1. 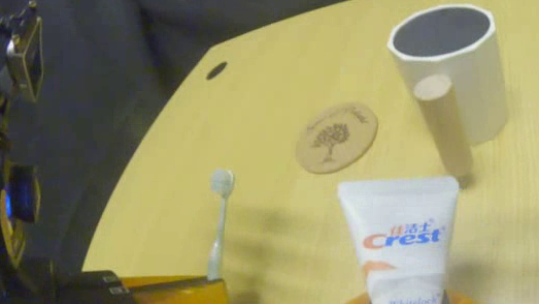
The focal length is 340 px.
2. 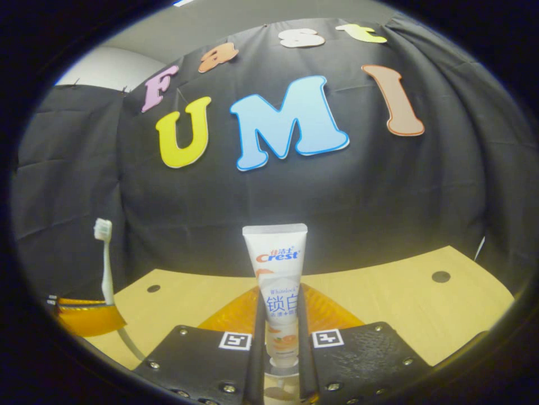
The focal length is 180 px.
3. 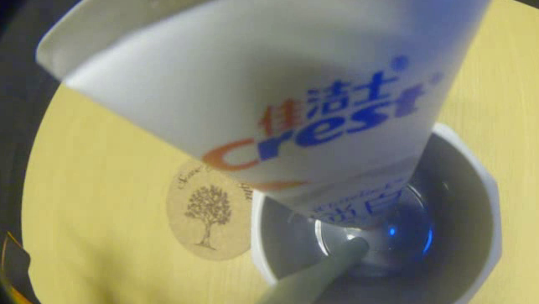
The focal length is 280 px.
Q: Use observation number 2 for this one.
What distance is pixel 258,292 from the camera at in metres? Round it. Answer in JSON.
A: {"value_m": 0.12}
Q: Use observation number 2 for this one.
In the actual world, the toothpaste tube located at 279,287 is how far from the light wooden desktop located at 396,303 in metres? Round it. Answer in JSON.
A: {"value_m": 0.31}
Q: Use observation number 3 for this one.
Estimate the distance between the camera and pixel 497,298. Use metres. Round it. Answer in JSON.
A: {"value_m": 0.11}
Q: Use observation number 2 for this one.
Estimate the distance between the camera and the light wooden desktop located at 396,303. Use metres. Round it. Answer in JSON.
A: {"value_m": 0.23}
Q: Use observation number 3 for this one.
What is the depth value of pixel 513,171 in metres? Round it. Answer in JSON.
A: {"value_m": 0.13}
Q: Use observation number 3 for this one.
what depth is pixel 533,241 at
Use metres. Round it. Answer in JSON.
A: {"value_m": 0.11}
